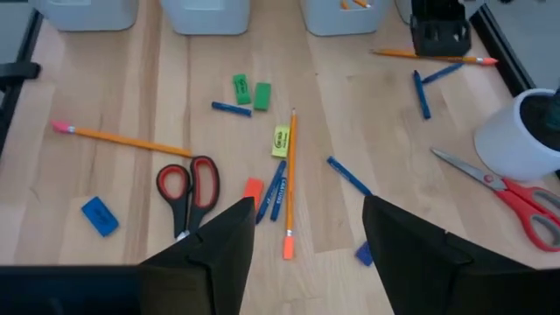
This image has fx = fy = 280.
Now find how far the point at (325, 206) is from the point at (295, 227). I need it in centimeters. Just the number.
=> 4.5
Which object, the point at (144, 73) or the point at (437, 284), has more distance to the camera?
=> point at (144, 73)
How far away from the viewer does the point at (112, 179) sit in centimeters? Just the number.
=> 34.5
